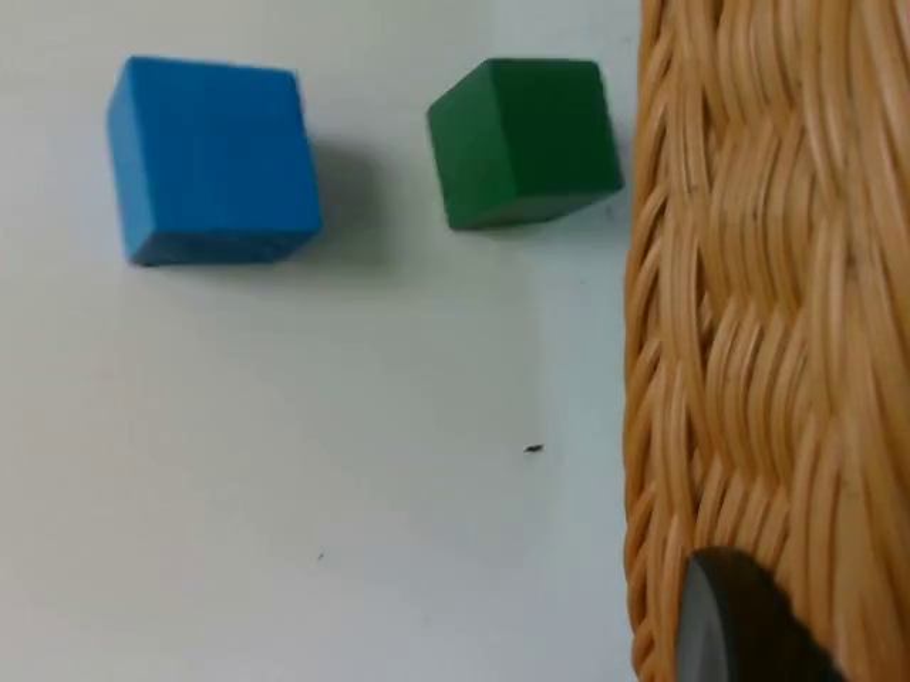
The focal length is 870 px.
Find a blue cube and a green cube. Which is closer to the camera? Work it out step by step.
Blue cube: at (212, 159), depth ≈ 26.3 cm
Green cube: at (525, 139), depth ≈ 31.6 cm
Comparison: 26.3 < 31.6
Closer: blue cube
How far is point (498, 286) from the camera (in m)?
0.363
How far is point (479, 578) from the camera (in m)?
0.339
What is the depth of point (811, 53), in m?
0.090
